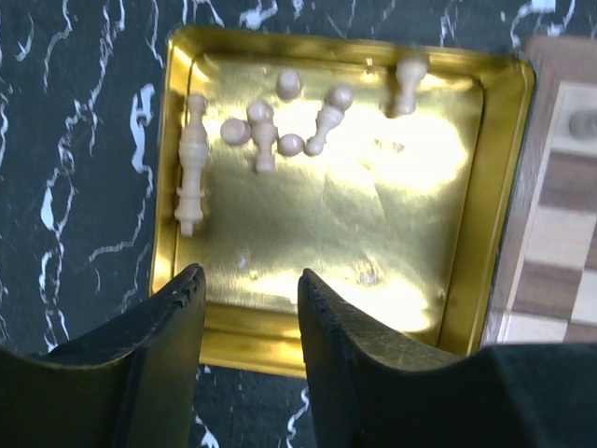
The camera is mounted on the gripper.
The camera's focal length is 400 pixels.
Taking depth into account, what's the distance between the surface at (351, 415) and the surface at (333, 93)?
A: 58.6 cm B: 17.9 cm C: 106.0 cm D: 32.4 cm
=> B: 17.9 cm
Given 4 cm, is the surface at (351, 415) nearer the camera than that?
A: No B: Yes
=> A: No
Let me know whether the surface at (363, 127) is farther from the camera than 20 cm.
A: Yes B: No
=> A: Yes
Taking depth into account, what's the distance between the surface at (31, 108) and the surface at (491, 279)?
A: 28.2 cm B: 14.7 cm
=> A: 28.2 cm
Do you think the surface at (491, 279) or the surface at (31, 108) is closer to the camera?
A: the surface at (491, 279) B: the surface at (31, 108)
=> A: the surface at (491, 279)
Estimate the real-world distance between the surface at (363, 127) and the surface at (19, 234).
A: 23.2 cm B: 11.0 cm
=> A: 23.2 cm
Along the viewing direction, how far away is the surface at (333, 93)?
A: 21.5 cm B: 12.5 cm C: 7.3 cm
=> A: 21.5 cm
Could you estimate how far the surface at (224, 148) is from the camera?
A: 23.9 cm B: 50.5 cm C: 11.3 cm D: 106.8 cm
=> A: 23.9 cm
